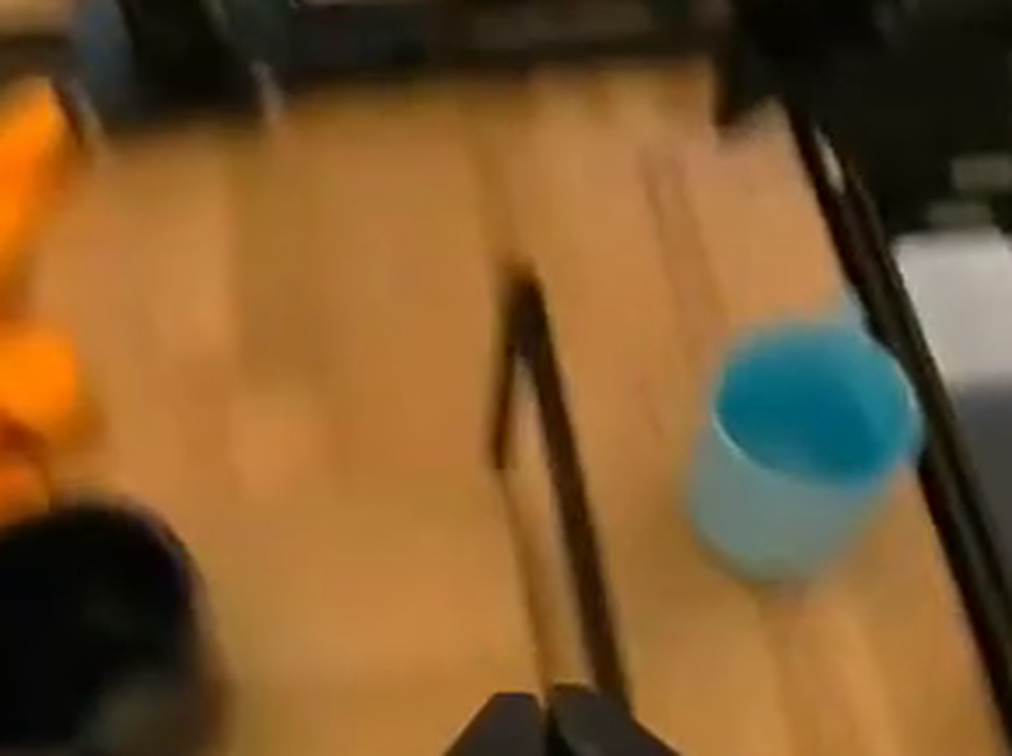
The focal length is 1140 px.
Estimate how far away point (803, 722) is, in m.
0.50
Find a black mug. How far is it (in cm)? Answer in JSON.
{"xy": [68, 673], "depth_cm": 42.0}
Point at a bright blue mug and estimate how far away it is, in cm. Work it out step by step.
Location: (821, 411)
Opposite edges: (717, 554), (871, 337)
Size in the image = sqrt((871 - 717)^2 + (554 - 337)^2) = 266 px
Actual size ≈ 11.4 cm
Distance from the camera = focal length * actual size / size in the image = 1140 * 11.4 / 266 = 48.9 cm
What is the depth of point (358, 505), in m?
0.50
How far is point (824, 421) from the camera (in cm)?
50.2
